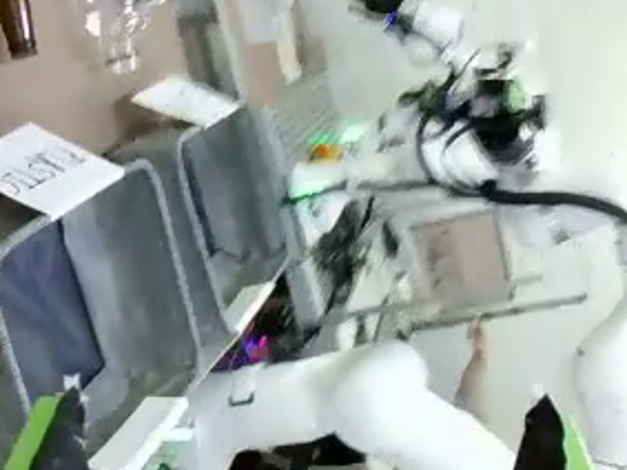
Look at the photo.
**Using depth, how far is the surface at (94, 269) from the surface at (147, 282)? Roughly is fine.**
53 mm

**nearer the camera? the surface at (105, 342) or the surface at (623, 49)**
the surface at (105, 342)

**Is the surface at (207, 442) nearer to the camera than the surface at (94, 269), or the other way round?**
the surface at (94, 269)

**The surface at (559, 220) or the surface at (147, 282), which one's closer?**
the surface at (147, 282)

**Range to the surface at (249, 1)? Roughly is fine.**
2095 mm

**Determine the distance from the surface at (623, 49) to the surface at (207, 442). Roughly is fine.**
2988 mm

